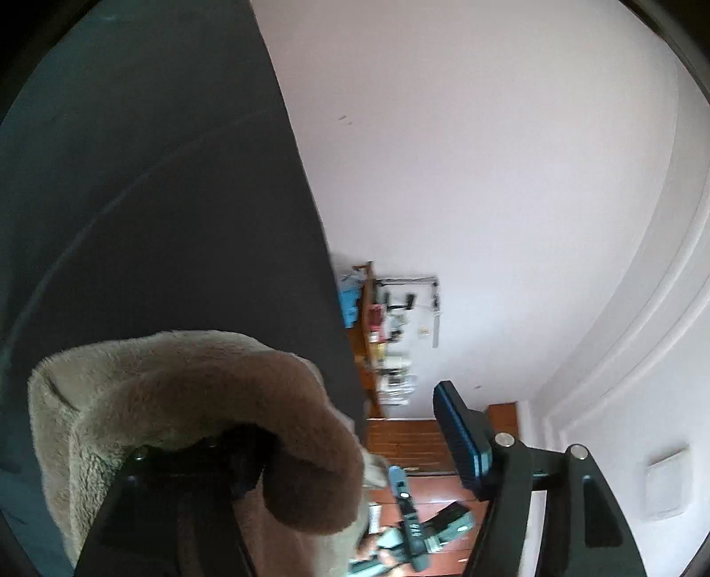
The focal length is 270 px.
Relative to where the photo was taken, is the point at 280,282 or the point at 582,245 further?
the point at 582,245

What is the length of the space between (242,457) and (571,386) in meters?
3.367

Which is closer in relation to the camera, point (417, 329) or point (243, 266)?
point (243, 266)

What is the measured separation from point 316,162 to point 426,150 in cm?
52.8

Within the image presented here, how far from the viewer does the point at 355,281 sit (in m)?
1.622

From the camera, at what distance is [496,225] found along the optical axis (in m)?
1.342

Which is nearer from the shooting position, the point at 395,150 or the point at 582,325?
the point at 395,150

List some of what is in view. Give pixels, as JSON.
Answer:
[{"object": "towel", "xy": [191, 391]}]

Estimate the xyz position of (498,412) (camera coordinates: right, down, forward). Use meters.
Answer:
(1.967, 1.412, 3.328)

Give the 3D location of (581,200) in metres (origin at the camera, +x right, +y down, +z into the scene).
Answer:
(1.284, -0.646, 1.089)

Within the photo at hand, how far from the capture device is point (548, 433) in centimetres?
262.8

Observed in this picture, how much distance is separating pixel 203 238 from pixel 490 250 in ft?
5.393

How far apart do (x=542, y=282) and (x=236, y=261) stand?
200.7cm

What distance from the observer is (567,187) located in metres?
1.057

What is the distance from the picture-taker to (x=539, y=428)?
2839 mm

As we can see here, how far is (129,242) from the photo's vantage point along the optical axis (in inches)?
3.24

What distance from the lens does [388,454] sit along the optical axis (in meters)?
3.749

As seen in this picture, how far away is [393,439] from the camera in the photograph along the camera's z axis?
3.865 meters
